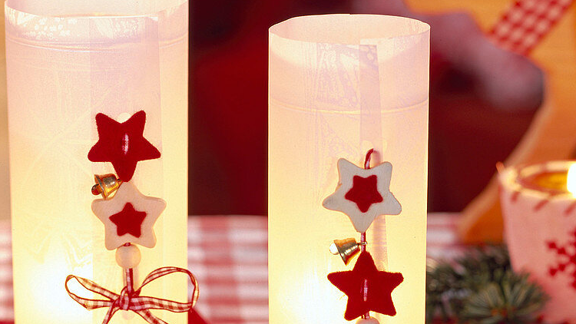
Guess how far the fir sprig located at [483, 292] is from the lens. Use inches. 39.4 inches
I'm curious how wide the red felt star ornament located at [366, 288] is. Use inches. 1.3 inches
At what distance from the camera does the lantern made from glass and parchment paper located at [305, 150] appear? Use inches. 31.8 inches
Estimate the camera's range to the red felt star ornament located at [366, 288]. Use inches. 31.5 inches
